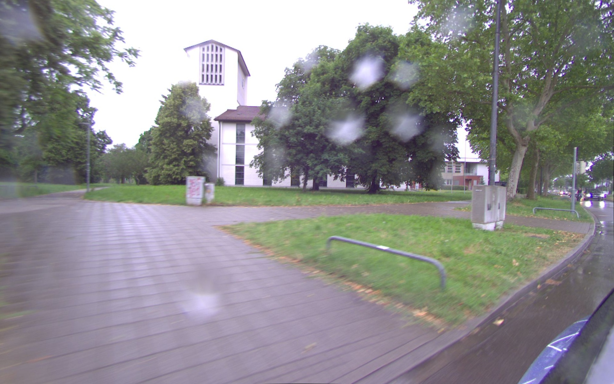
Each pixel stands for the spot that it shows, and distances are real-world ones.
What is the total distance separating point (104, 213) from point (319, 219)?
5900 mm

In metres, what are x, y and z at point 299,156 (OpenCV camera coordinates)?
(-0.19, -1.98, 20.39)

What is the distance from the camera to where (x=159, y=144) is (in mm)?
45815

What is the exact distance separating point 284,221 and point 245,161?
39.2 m

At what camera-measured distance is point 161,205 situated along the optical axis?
1154 cm

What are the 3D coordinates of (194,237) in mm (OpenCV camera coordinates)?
(-2130, 936, 6257)

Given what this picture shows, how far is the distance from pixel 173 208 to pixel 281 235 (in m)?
5.65

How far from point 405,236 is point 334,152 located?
13549mm

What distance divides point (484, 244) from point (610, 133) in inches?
1800

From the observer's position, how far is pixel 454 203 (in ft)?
63.1

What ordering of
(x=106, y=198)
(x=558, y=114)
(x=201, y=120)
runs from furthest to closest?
1. (x=201, y=120)
2. (x=558, y=114)
3. (x=106, y=198)

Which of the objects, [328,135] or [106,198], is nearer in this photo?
[106,198]

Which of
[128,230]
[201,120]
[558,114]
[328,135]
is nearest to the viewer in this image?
[128,230]

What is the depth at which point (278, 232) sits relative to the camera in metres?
6.95

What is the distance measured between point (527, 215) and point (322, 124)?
1198 cm

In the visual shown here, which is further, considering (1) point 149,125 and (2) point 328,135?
(1) point 149,125

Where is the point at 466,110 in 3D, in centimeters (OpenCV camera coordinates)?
(983, -451, 1904)

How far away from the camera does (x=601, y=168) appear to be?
2182 inches

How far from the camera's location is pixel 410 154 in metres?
27.1

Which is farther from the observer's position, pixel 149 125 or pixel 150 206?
pixel 149 125

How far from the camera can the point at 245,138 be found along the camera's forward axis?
46.4m

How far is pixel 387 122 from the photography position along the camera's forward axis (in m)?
23.6

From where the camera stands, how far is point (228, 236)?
662 centimetres
